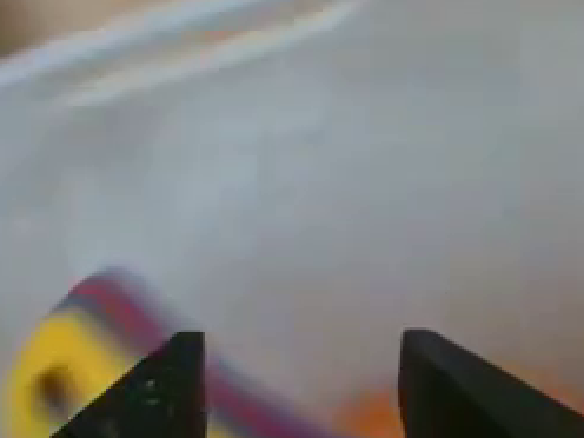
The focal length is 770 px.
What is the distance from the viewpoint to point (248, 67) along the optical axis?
174 mm

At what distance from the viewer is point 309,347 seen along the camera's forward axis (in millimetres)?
190

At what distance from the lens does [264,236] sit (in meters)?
0.183

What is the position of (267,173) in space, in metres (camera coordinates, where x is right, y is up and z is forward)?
(-0.006, 0.011, 0.179)

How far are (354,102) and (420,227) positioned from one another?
33mm

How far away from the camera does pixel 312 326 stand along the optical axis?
189 mm

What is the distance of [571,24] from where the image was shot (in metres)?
0.168

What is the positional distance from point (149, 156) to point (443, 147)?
68 millimetres

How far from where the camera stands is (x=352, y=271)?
0.610 ft

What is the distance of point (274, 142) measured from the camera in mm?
178

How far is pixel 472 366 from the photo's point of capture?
0.091m

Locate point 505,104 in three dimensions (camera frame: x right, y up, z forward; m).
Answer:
(0.047, 0.025, 0.175)

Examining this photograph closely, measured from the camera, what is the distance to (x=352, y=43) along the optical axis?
17.2cm

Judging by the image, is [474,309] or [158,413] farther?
[474,309]

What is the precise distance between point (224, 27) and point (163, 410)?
114mm

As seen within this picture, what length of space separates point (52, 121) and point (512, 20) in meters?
0.104

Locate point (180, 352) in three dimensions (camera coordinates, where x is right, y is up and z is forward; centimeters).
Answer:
(-1.4, -1.6, 9.3)

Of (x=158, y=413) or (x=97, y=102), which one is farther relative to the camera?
(x=97, y=102)

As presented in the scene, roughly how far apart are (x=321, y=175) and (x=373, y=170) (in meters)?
0.012

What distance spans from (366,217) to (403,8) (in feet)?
0.157
